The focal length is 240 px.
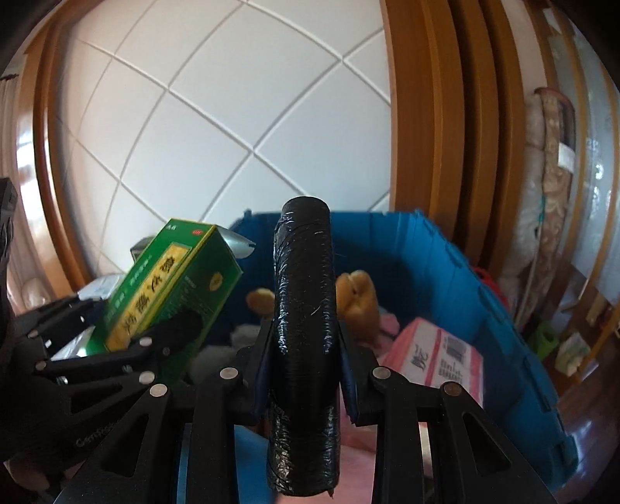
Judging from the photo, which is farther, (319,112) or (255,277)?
(319,112)

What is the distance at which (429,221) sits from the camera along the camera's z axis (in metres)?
0.414

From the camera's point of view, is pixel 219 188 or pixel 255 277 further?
pixel 219 188

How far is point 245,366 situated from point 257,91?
2.494ft

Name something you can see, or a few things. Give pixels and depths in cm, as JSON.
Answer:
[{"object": "blue crate", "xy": [434, 264], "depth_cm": 36.6}, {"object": "pink box", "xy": [445, 357], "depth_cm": 14.9}, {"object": "black wrapped cylinder", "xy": [304, 329], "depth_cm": 10.0}]

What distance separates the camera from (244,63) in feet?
1.736

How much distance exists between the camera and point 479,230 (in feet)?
2.007

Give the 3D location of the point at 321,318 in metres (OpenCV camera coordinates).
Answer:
(0.008, 0.024, 0.104)

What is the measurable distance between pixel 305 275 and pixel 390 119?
720 millimetres

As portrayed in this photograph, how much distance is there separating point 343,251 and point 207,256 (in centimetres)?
43.2

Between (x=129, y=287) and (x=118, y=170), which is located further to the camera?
(x=118, y=170)

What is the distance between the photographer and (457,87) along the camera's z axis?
1.337 ft

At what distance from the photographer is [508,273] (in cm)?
67.7

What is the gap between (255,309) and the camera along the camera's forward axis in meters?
0.304

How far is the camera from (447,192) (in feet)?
1.850

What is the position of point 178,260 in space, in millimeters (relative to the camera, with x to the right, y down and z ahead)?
(-75, -2, 129)

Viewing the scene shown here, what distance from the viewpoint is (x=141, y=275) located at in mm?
125

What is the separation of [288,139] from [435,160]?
439 millimetres
